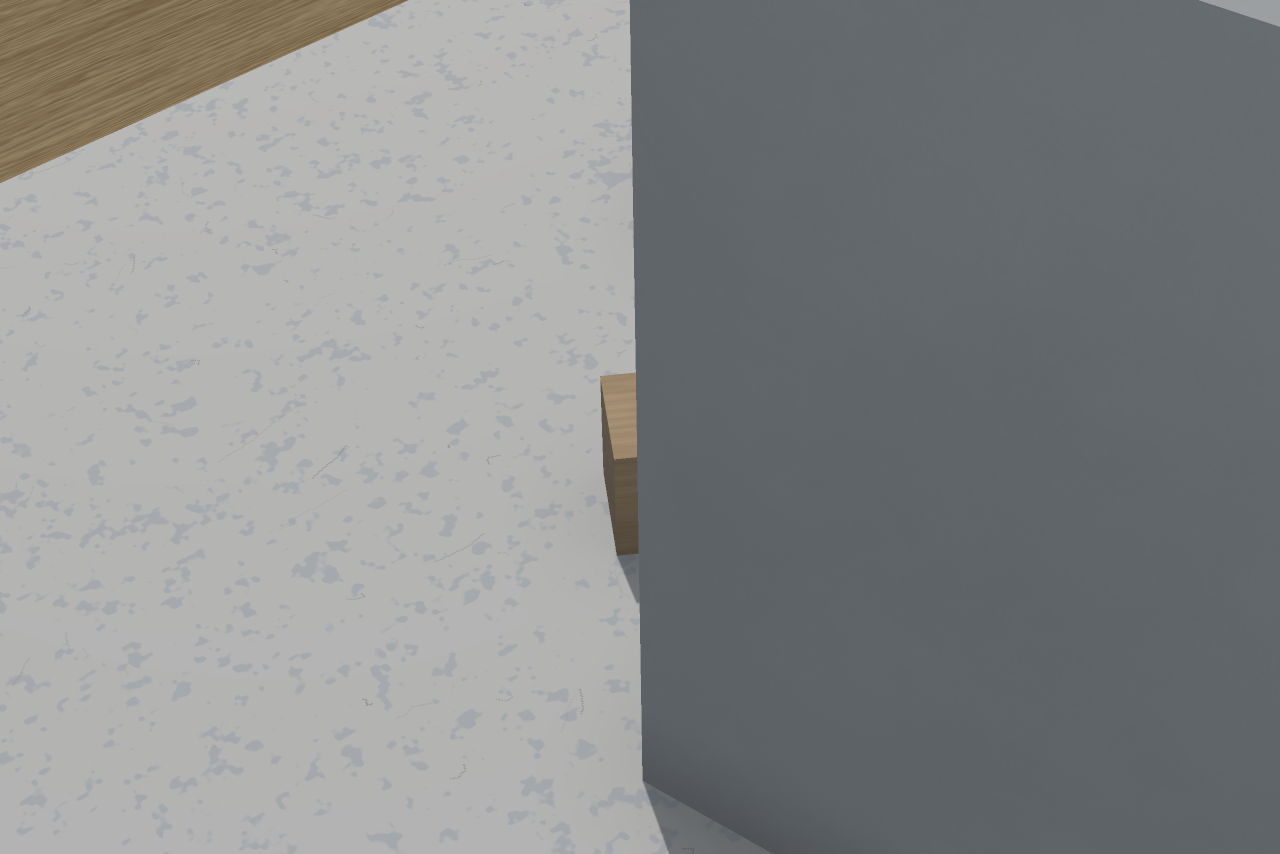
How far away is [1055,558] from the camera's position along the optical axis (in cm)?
44.2

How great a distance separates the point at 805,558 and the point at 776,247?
0.306 ft

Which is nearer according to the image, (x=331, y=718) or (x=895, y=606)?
(x=895, y=606)

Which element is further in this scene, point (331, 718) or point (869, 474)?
point (331, 718)

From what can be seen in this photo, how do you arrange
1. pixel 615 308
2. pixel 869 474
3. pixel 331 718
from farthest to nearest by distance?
pixel 615 308 > pixel 331 718 > pixel 869 474

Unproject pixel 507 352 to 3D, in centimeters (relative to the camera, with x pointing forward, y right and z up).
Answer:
(74.1, -4.8, 2.7)

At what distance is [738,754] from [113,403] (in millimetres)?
284

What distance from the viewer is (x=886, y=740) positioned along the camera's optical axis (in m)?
0.521

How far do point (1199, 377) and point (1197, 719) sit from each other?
0.314 feet

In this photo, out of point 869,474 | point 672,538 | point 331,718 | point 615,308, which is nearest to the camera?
point 869,474

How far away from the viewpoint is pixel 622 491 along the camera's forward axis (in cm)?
64.9

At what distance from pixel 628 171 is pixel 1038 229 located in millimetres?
439

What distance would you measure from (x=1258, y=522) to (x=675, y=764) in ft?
0.765

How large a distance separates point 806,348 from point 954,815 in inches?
5.76

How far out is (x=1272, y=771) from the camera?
443 mm

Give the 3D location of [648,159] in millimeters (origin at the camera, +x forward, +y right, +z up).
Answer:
(441, 2, 58)

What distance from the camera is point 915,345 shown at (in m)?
0.427

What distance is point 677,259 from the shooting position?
1.492ft

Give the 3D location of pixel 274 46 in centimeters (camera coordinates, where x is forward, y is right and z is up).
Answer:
(226.0, -40.6, 42.2)

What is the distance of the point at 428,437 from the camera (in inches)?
27.96

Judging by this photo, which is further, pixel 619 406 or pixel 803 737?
pixel 619 406

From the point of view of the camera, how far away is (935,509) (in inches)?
17.92

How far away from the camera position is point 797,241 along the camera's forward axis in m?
0.429
